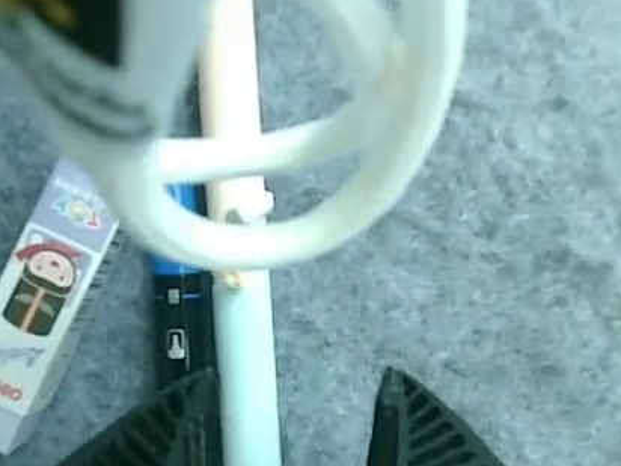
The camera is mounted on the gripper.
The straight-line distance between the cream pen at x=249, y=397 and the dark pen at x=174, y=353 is 0.02 metres.
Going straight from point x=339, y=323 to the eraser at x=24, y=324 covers 0.06 metres.
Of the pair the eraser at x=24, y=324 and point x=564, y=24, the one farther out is point x=564, y=24.
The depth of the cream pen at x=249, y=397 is 0.14 metres.
